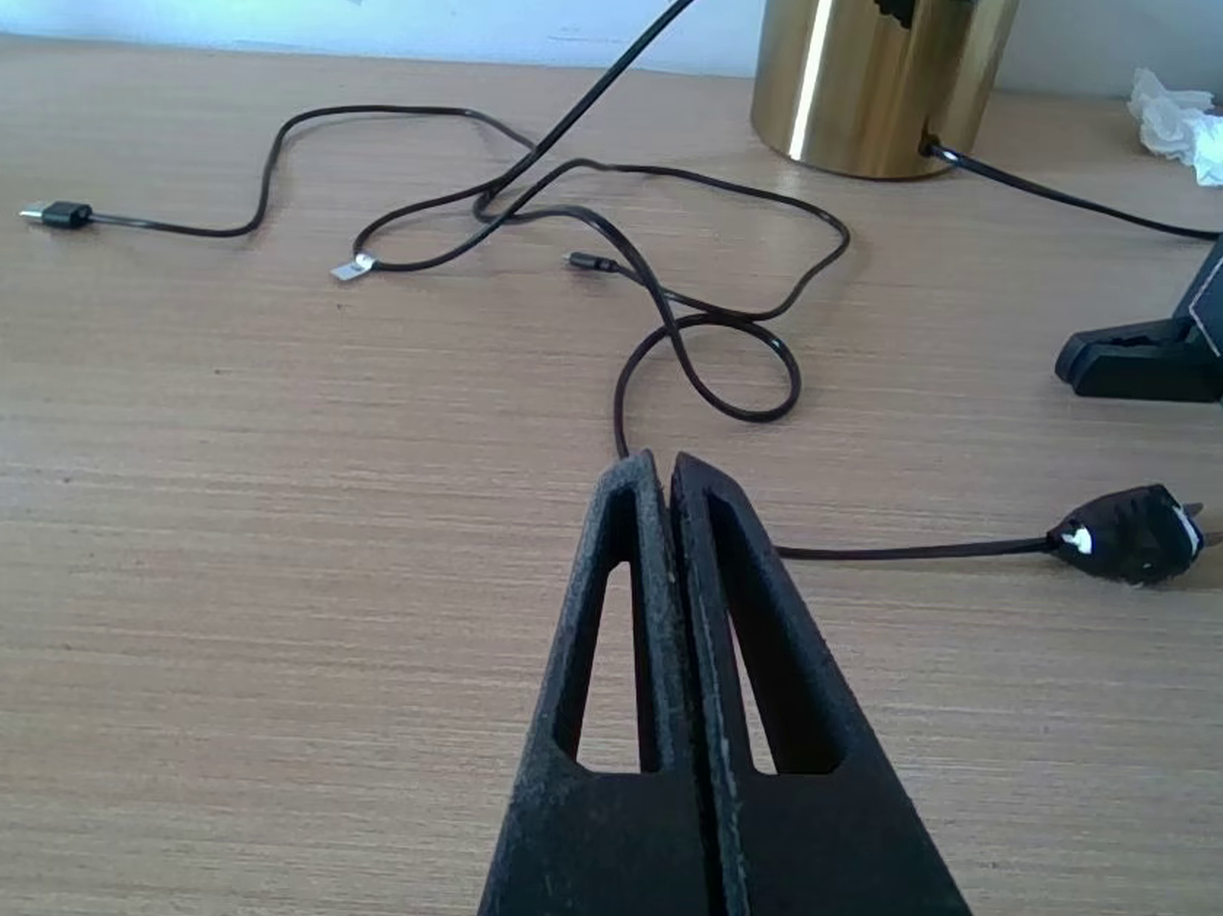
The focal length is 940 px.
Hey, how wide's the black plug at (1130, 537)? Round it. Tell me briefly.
5 cm wide.
